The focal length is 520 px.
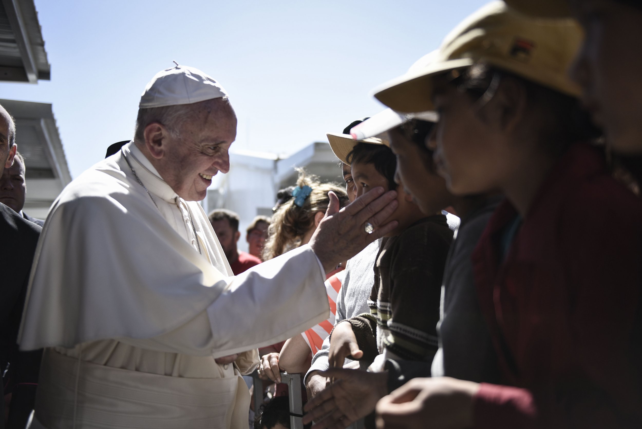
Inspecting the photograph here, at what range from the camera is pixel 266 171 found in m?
14.9

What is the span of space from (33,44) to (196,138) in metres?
3.11

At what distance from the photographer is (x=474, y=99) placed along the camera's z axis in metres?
1.24

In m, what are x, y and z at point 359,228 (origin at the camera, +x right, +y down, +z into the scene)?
(0.17, 0.06, 2.28)

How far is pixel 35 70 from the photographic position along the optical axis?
5422 millimetres

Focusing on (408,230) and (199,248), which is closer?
(408,230)

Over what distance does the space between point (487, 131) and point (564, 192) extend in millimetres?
227

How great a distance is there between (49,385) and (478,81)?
2445mm

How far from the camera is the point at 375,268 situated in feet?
7.38

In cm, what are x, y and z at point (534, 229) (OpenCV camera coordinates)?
(44, 3, 107)

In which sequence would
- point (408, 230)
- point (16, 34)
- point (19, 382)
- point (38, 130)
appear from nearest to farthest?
point (408, 230) < point (19, 382) < point (16, 34) < point (38, 130)

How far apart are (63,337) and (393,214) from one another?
159 cm

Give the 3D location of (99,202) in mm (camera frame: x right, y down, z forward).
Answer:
(-1057, -55, 2479)

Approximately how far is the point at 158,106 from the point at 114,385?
157cm

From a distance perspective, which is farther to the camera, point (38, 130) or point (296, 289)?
point (38, 130)

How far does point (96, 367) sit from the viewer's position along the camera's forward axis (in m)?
2.42

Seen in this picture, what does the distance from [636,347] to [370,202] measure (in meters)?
1.33

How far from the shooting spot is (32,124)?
21.1ft

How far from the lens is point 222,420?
2641 mm

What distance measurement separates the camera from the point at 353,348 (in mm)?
2004

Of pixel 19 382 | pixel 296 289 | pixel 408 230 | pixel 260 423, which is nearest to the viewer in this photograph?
pixel 408 230

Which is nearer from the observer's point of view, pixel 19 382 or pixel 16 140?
pixel 19 382

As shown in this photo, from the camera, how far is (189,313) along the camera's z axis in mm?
2238
